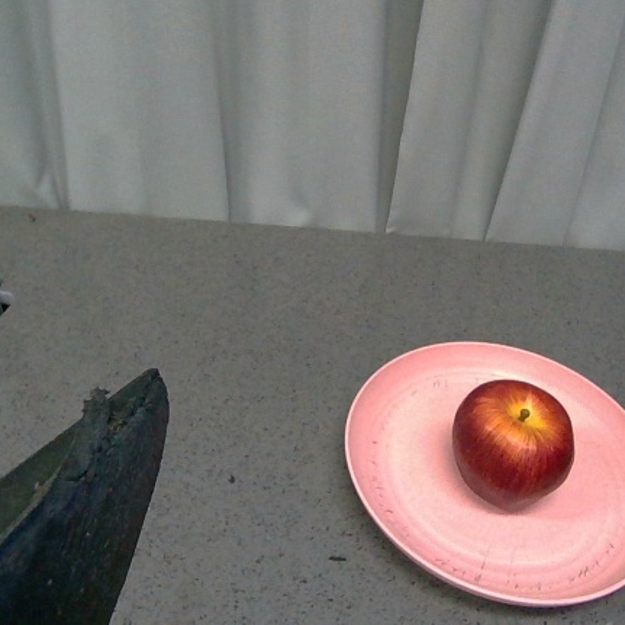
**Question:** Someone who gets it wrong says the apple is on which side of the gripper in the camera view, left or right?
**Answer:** left

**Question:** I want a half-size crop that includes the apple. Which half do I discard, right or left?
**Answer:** left

